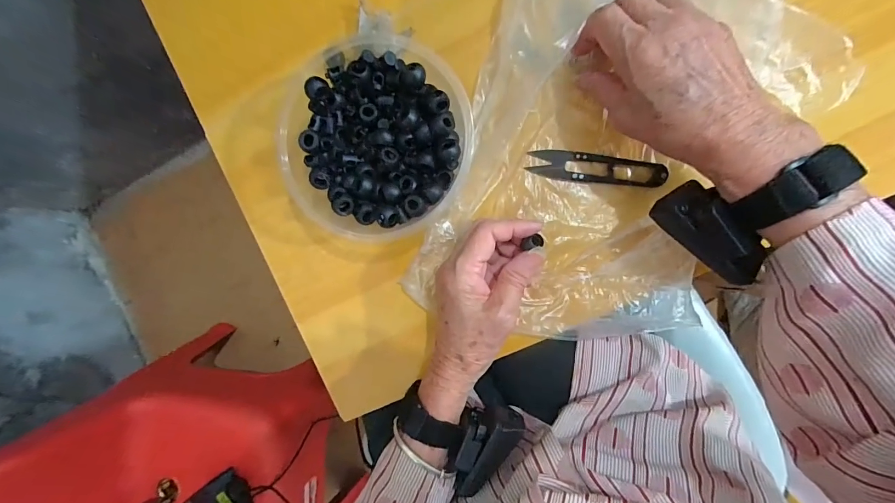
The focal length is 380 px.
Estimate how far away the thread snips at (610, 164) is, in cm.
29.5
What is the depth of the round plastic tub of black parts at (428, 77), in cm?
29.8
